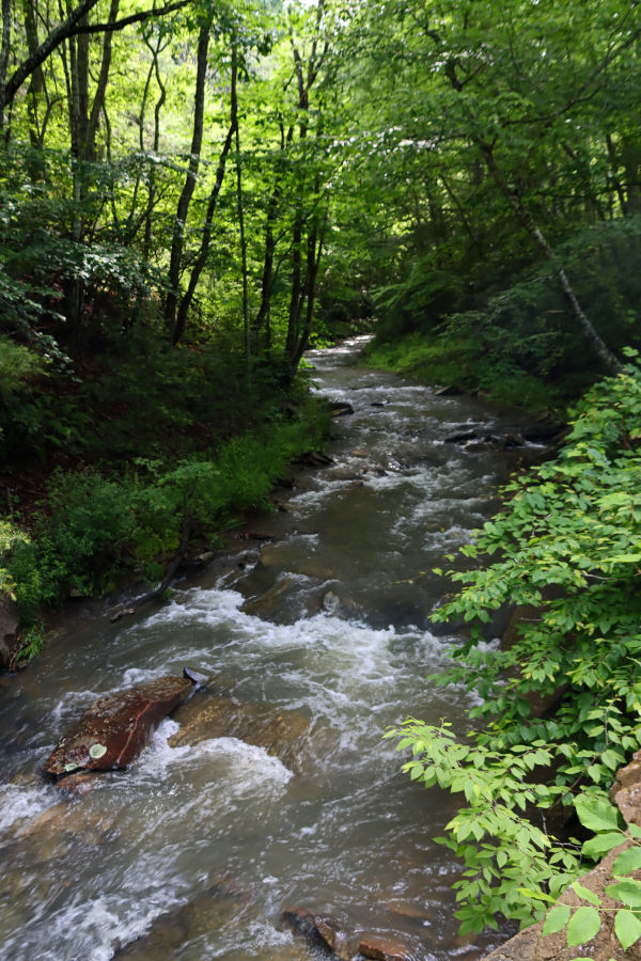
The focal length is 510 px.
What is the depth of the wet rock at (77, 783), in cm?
432.0
